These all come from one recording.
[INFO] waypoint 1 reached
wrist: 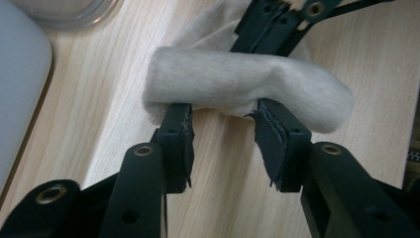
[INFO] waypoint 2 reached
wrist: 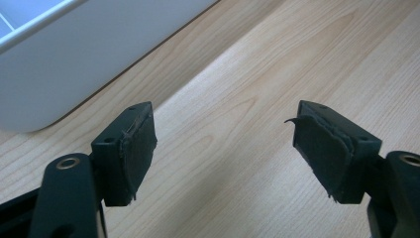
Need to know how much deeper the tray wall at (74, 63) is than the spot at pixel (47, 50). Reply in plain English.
From the camera, the tray wall at (74, 63) is more distant than the spot at pixel (47, 50) by 2.1 cm.
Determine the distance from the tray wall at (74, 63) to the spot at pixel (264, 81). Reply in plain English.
The estimated distance from the spot at pixel (264, 81) to the tray wall at (74, 63) is 14.2 cm.
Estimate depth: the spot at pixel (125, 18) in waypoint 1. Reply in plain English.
The spot at pixel (125, 18) in waypoint 1 appears at a camera distance of 14.7 cm.
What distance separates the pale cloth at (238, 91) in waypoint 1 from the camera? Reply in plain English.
Seen from the camera, the pale cloth at (238, 91) in waypoint 1 lies at a depth of 8.3 cm.
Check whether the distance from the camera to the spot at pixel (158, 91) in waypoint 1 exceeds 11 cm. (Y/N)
N
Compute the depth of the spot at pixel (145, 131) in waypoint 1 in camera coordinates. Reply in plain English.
The z-distance from the camera to the spot at pixel (145, 131) in waypoint 1 is 13.3 cm.
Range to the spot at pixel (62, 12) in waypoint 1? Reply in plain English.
The z-distance from the camera to the spot at pixel (62, 12) in waypoint 1 is 15.0 cm.
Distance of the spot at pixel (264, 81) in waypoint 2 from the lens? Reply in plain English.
The spot at pixel (264, 81) in waypoint 2 lies at roughly 18.5 cm from the camera.
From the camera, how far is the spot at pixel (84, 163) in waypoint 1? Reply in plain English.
The z-distance from the camera to the spot at pixel (84, 163) in waypoint 1 is 13.3 cm.
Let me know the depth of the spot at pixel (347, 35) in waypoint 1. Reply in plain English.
The camera sees the spot at pixel (347, 35) in waypoint 1 at a depth of 13.4 cm.
